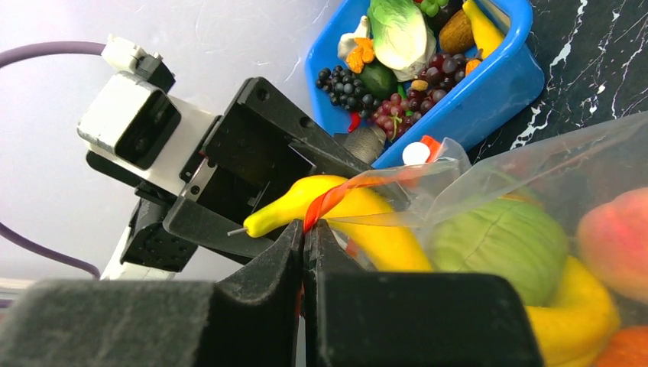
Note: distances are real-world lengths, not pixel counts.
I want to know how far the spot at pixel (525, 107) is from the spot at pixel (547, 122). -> 36 millimeters
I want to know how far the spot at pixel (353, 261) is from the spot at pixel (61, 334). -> 71 millimeters
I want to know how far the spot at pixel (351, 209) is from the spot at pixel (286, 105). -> 82 millimeters
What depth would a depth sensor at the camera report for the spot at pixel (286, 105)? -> 213 millimeters
